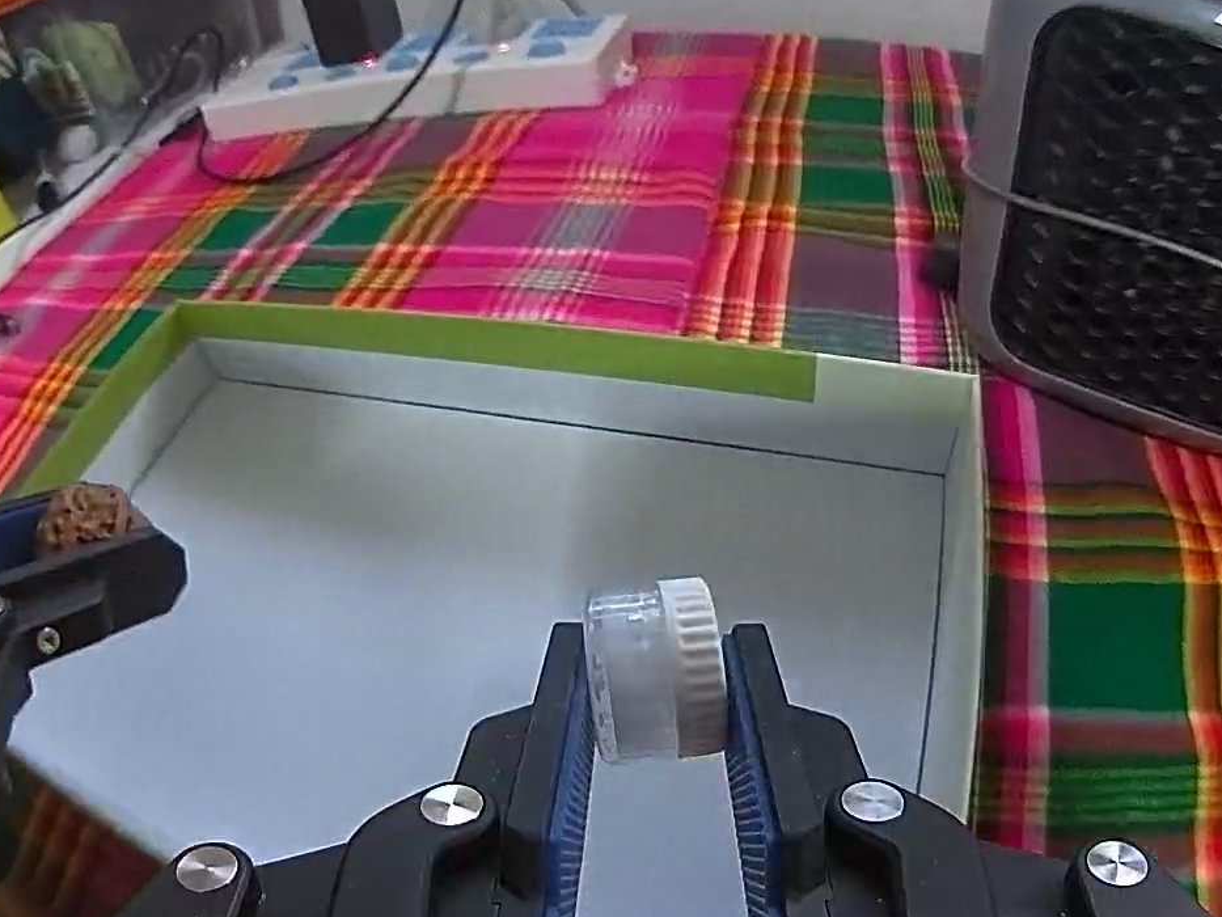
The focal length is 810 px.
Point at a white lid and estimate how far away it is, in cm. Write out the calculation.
Position in the image: (688, 605)
Edges: (685, 578), (706, 754)
Size in pixels = sqrt((706 - 685)^2 + (754 - 578)^2) = 177 px
True size: about 2.5 cm
Distance from the camera = focal length * true size / size in pixels = 810 * 2.5 / 177 = 11.4 cm
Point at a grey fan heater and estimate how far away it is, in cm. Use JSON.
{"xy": [1196, 149], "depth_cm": 13.8}
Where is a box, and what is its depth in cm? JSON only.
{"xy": [389, 498], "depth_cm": 20.8}
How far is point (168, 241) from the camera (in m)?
0.334
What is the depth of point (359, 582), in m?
0.191
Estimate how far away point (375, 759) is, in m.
0.159
